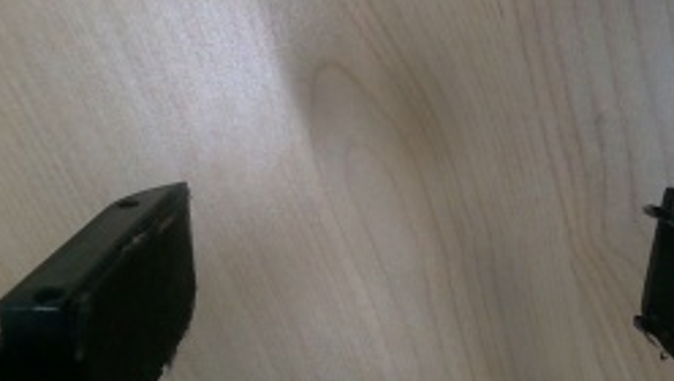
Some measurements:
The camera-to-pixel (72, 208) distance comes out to 16.5 cm.
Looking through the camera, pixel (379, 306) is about 16.9 cm away.
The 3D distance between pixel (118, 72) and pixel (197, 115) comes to 2.2 cm.
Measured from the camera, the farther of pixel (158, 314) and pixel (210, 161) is pixel (210, 161).
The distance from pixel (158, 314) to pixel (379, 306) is 9.1 cm.
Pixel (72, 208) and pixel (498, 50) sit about 12.1 cm from each other.
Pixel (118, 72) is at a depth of 15.2 cm.
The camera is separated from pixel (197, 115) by 15.4 cm.
